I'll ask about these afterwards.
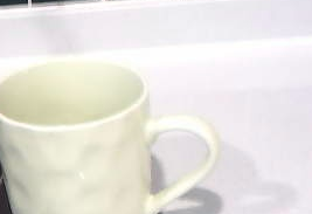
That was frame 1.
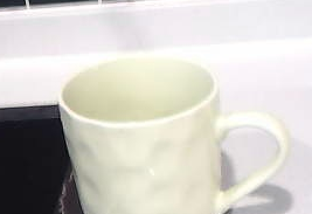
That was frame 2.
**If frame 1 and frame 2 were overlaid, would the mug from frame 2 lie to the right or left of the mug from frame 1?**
right

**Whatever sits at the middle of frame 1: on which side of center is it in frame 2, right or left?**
right

